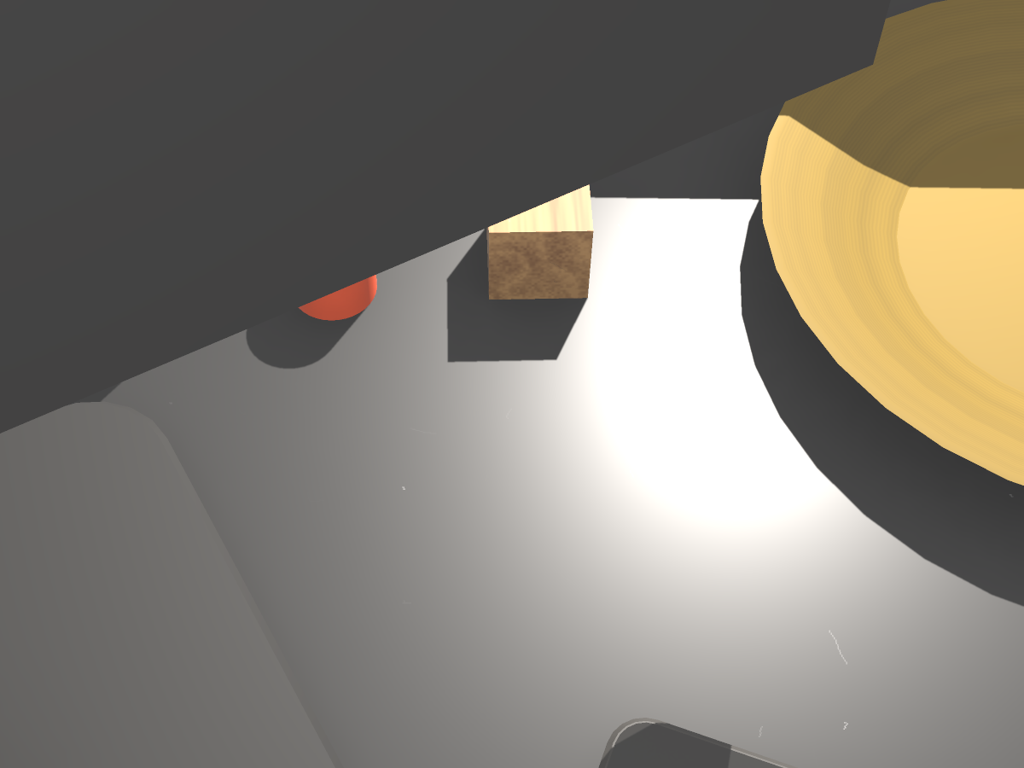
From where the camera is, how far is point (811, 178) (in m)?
0.46

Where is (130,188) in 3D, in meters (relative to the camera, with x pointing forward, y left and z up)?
(0.249, 0.065, 0.033)

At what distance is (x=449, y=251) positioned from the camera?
463 millimetres

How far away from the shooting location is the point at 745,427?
0.42 metres

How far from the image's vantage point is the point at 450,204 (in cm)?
29.7

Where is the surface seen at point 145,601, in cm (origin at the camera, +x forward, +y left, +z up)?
(37.7, 9.5, -5.6)

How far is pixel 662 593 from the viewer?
392 millimetres

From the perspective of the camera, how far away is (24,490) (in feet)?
1.30

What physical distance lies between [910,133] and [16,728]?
12.99 inches

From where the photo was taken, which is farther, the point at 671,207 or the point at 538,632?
the point at 671,207

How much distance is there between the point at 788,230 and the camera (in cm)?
44.2

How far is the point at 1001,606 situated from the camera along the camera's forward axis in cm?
39.0

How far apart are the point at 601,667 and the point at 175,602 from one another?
11.1 centimetres

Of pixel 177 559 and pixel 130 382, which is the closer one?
pixel 177 559

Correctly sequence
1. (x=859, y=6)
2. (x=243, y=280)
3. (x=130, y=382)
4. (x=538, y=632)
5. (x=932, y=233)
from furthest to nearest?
(x=932, y=233) → (x=130, y=382) → (x=538, y=632) → (x=859, y=6) → (x=243, y=280)

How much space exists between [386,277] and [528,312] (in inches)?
1.82

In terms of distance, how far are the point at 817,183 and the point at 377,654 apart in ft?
0.67
